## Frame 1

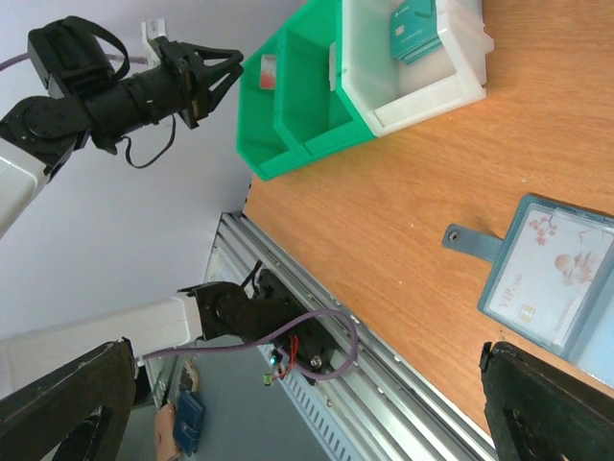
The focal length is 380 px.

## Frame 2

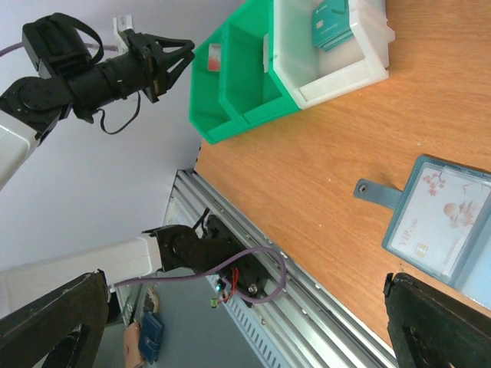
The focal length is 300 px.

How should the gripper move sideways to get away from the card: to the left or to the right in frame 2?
left
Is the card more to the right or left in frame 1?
right
